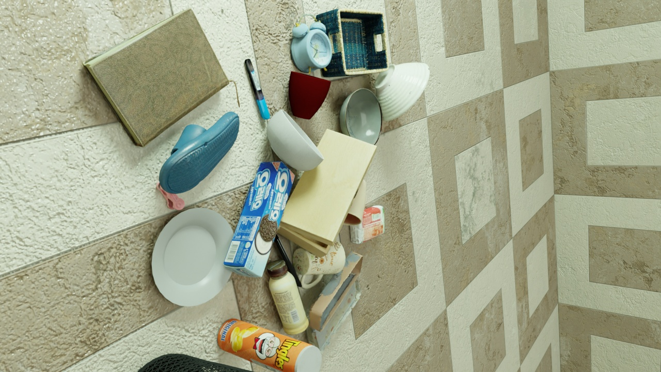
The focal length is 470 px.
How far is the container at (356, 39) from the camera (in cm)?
112.2
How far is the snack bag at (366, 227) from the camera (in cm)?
123.0
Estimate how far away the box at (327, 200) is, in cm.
100.7
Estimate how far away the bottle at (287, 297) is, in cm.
99.8
